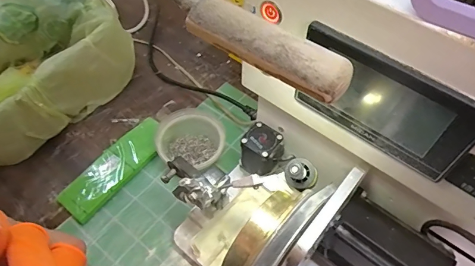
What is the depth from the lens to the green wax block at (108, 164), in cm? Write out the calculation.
Opposite edges: (67, 210), (158, 123)
True size parallel to the image plane ≈ 18.7 cm
Apparent size = √((158 - 67)² + (210 - 123)²) = 126 px
Focal length ≈ 370 px
Depth = focal length × true size / apparent size = 370 × 18.7 / 126 = 54.9 cm
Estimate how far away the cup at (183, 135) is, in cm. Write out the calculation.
Opposite edges: (154, 137), (225, 137)
True size parallel to the image plane ≈ 10.5 cm
Apparent size = 225 - 154 = 71 px
Depth = focal length × true size / apparent size = 370 × 10.5 / 71 = 54.7 cm
